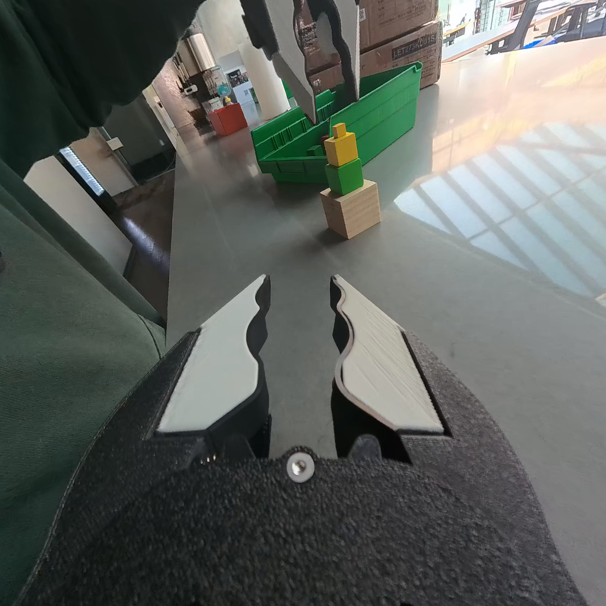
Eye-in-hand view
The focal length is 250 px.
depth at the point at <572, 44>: 0.60 m
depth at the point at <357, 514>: 0.05 m
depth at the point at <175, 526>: 0.04 m
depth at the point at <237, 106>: 1.28 m
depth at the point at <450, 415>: 0.07 m
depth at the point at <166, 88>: 2.70 m
